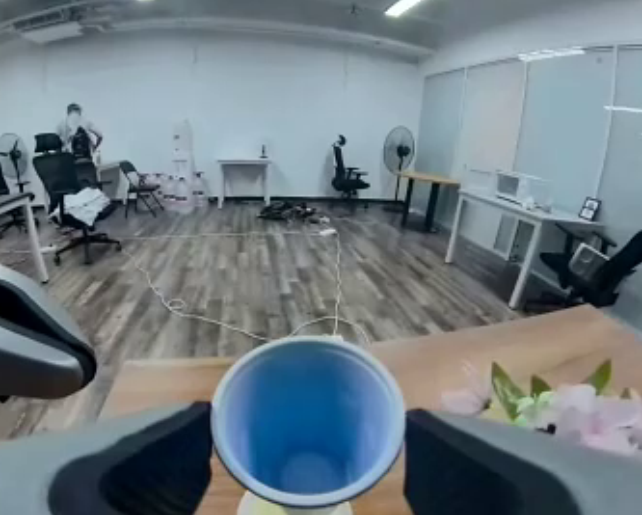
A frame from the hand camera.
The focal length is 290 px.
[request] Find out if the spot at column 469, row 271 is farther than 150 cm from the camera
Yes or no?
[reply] Yes.
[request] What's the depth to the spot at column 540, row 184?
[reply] 217.5 cm.
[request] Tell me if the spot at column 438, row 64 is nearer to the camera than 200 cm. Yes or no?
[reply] No.
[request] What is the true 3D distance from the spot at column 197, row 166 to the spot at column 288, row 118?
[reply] Close to 170.4 cm.
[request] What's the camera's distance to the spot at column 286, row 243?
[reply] Depth: 312.9 cm.
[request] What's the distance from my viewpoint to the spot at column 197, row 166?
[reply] Around 446.9 cm.
